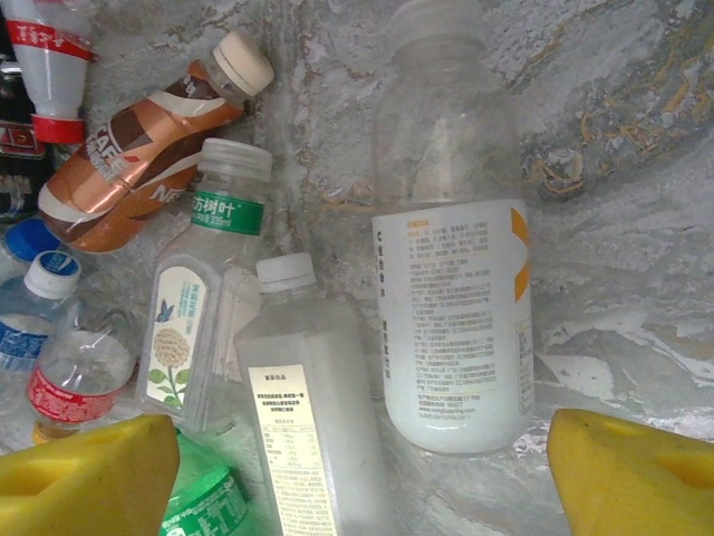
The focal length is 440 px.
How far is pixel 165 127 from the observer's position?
0.791 feet

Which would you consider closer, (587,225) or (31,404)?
(587,225)

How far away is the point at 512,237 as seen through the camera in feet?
0.55

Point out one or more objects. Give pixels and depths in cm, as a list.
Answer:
- wide white bottle [452,302]: 16.7 cm
- slim frosted bottle [307,402]: 21.2 cm

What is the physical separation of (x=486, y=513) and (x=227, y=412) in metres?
0.16

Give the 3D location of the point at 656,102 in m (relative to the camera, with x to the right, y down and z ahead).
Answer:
(0.128, -0.071, 0.185)

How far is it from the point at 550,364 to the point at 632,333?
0.04 metres

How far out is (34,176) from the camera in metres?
0.33

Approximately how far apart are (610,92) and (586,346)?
0.12m

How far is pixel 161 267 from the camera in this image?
23.9cm

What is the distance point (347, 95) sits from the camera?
0.24 metres

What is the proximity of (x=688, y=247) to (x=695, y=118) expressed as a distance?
2.12 inches

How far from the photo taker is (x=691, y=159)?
0.600 ft

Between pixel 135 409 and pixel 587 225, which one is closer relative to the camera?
pixel 587 225

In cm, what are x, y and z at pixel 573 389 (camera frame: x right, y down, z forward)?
(10.7, 6.0, 21.5)

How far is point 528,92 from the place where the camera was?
205 millimetres

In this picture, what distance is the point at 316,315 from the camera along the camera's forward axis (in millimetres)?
226

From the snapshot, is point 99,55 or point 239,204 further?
point 99,55
